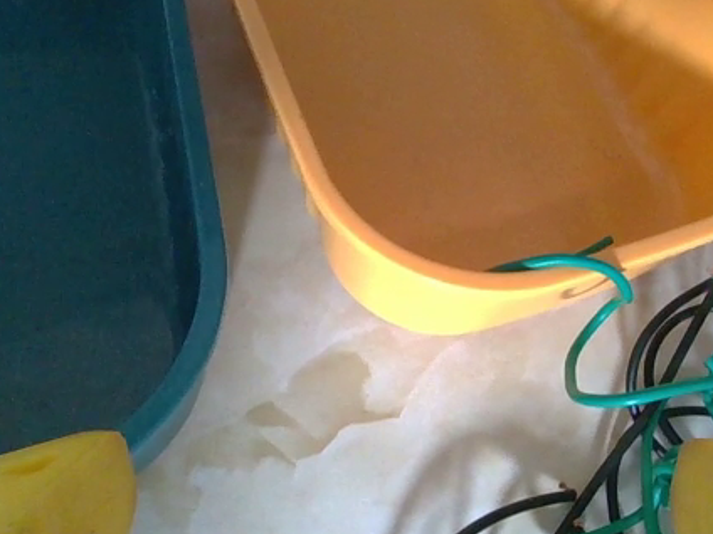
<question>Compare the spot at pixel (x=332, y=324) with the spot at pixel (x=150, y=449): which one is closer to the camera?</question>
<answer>the spot at pixel (x=150, y=449)</answer>
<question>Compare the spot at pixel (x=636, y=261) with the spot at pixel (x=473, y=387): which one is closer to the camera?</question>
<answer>the spot at pixel (x=636, y=261)</answer>
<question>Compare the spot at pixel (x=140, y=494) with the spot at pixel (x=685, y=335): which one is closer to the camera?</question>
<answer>the spot at pixel (x=140, y=494)</answer>
